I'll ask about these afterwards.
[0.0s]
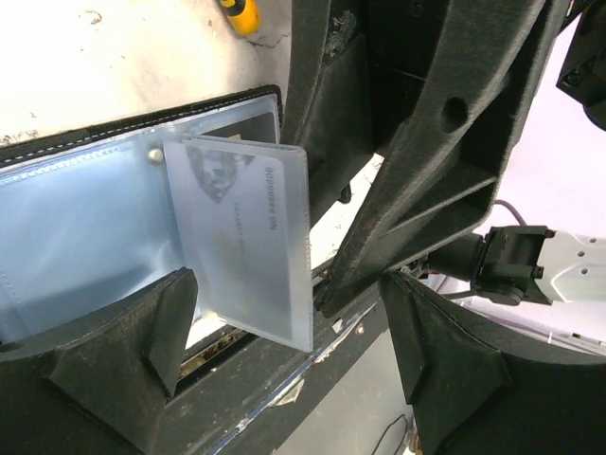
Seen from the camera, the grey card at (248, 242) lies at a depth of 0.144 meters.
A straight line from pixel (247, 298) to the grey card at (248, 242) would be 0.028 meters long.
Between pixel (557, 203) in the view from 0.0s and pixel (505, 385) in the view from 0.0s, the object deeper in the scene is pixel (557, 203) in the view from 0.0s.
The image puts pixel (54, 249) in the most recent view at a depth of 0.128 meters.
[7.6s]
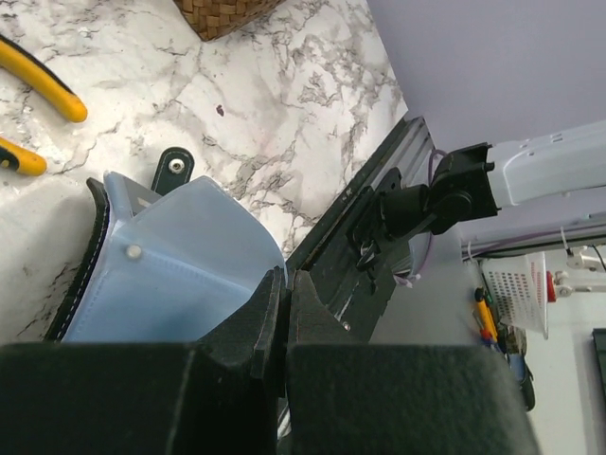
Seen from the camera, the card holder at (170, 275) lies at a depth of 0.158 meters.
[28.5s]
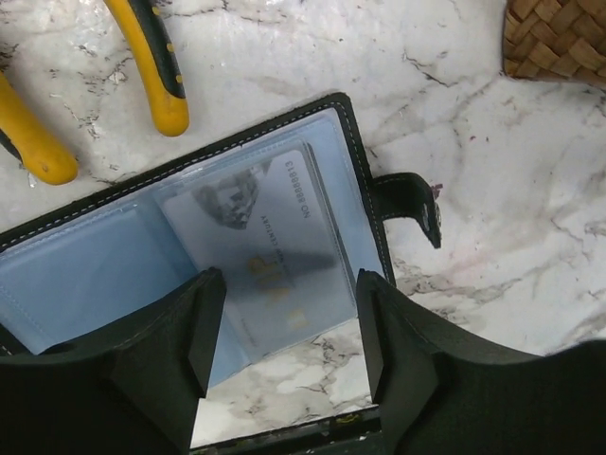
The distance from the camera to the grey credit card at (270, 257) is 0.153 meters.
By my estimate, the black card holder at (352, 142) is 0.150 meters from the camera.
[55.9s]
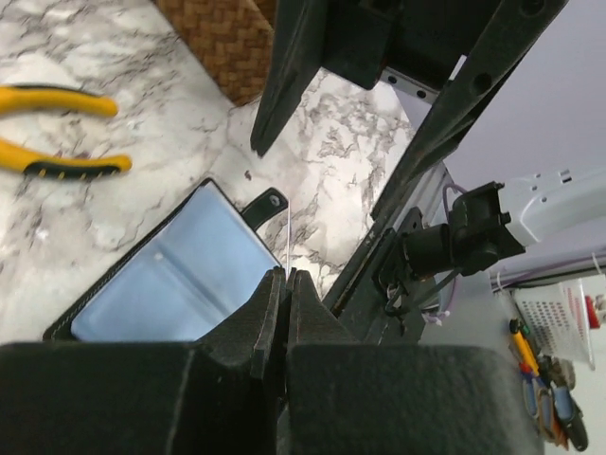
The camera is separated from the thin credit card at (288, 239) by 0.354 meters.
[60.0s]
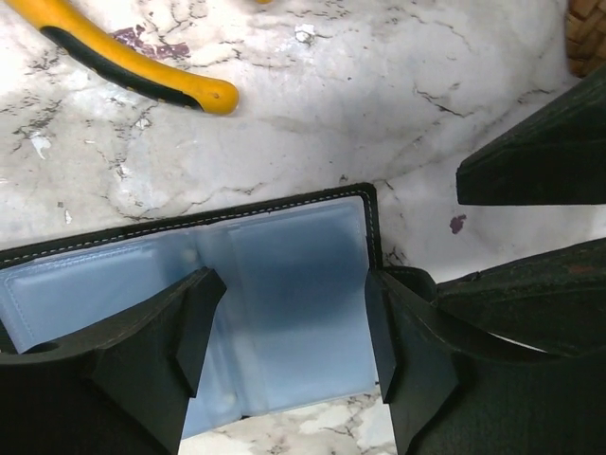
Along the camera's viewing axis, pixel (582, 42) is 0.147 meters out.
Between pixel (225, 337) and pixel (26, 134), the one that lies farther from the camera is pixel (225, 337).
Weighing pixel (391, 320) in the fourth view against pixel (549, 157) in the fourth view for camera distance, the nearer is pixel (391, 320) in the fourth view.
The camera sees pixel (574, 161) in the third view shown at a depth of 0.200 meters.
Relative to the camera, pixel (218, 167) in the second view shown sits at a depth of 0.293 meters.
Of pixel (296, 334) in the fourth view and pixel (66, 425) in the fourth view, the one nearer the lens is pixel (66, 425) in the fourth view.
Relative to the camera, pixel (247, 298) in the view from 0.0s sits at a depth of 0.159 meters.
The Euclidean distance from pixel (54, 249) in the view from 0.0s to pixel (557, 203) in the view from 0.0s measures 0.752 meters.
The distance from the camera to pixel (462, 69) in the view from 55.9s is 0.163 meters.
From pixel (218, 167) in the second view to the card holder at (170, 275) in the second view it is 0.153 meters.
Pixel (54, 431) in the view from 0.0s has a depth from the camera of 0.068 meters.
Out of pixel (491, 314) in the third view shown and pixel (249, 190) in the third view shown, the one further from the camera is pixel (491, 314) in the third view shown.
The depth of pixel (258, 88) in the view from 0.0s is 0.184 meters.
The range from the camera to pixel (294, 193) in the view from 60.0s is 0.152 meters.
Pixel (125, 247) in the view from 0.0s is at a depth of 0.150 meters.
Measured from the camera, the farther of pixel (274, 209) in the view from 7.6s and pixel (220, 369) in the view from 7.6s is pixel (274, 209) in the view from 7.6s.
